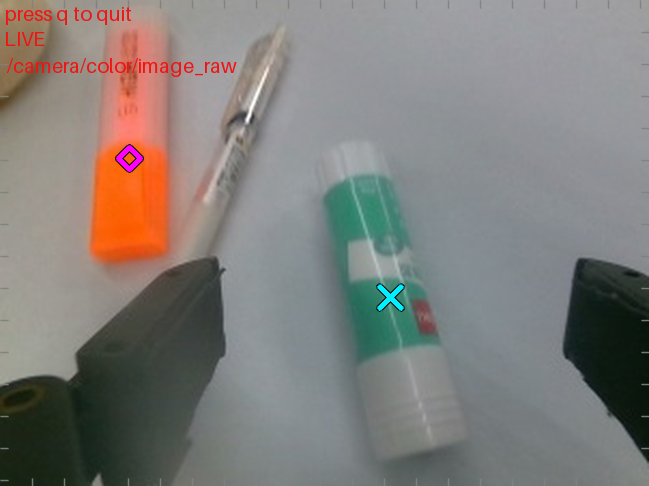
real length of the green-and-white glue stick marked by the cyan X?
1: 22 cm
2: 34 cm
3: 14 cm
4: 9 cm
4

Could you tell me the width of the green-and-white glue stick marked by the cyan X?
2 cm

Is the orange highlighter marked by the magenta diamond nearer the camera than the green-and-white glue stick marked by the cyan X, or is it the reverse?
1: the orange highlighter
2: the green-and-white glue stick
2

